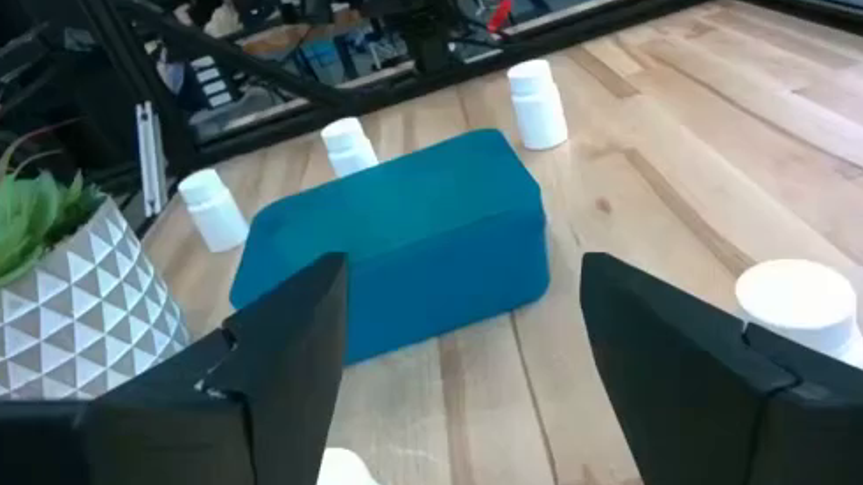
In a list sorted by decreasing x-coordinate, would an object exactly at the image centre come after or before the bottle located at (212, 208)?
before
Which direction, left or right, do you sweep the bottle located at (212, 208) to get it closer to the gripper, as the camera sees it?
right
